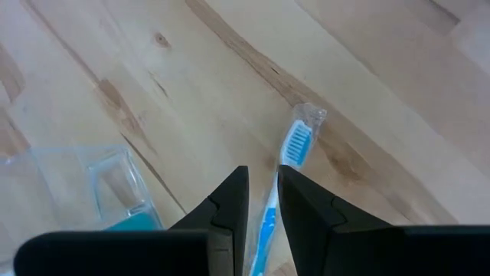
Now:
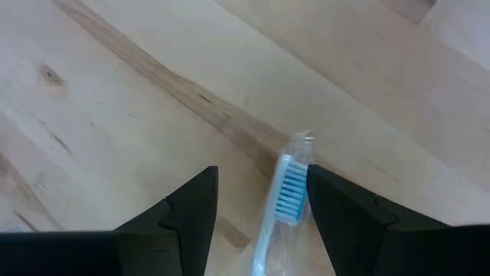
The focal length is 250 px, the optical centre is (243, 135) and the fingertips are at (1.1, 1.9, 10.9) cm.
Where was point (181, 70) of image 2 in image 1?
[260, 48]
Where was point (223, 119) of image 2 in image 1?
[286, 87]
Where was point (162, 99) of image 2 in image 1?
[243, 68]
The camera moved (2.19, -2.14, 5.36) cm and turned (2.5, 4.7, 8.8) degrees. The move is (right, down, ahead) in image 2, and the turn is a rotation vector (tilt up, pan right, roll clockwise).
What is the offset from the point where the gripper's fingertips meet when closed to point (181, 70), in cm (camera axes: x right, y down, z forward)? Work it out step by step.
Match in image 1: (260, 48)
Lens distortion: small
With the camera's turn undone = (260, 48) rotated by (-2.5, -4.7, -8.8) degrees = (227, 60)
Disparity in x = 227 - 181 = 46 px
Pixels from centre = 227 - 243 = -16 px
Depth = (focal length * move right - pixels from centre * move ahead) / disparity = (250 * 2.19 - (-16) * 5.36) / 46 = (547.5 - (-85.76)) / 46 = 633.26 / 46 = 13.8 cm
Right of the camera = (x - centre x) * depth / focal length = (181 - 243) * 13.8 / 250 = -3.4 cm
Down from the camera = (y - centre y) * depth / focal length = (70 - 135) * 13.8 / 250 = -3.6 cm
From the fingertips = (right, down, depth) - fingertips = (-3.4, -3.6, 13.8) - (1.1, 1.9, 10.9) = (-4.5, -5.5, 2.9) cm
Would the fingertips close on that exact spot? no
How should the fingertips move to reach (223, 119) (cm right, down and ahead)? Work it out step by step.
Match in image 1: (286, 87)
Lens distortion: small
With the camera's turn undone = (286, 87) rotated by (-2.5, -4.7, -8.8) degrees = (258, 94)
Disparity in x = 258 - 223 = 35 px
Pixels from centre = 258 - 243 = 15 px
Depth = (focal length * move right - pixels from centre * move ahead) / disparity = (250 * 2.19 - 15 * 5.36) / 35 = (547.5 - 80.4) / 35 = 467.1 / 35 = 13.3 cm
Right of the camera = (x - centre x) * depth / focal length = (223 - 243) * 13.3 / 250 = -1.1 cm
Down from the camera = (y - centre y) * depth / focal length = (119 - 135) * 13.3 / 250 = -0.9 cm
From the fingertips = (right, down, depth) - fingertips = (-1.1, -0.9, 13.3) - (1.1, 1.9, 10.9) = (-2.2, -2.8, 2.4) cm
Would the fingertips close on that exact spot? no
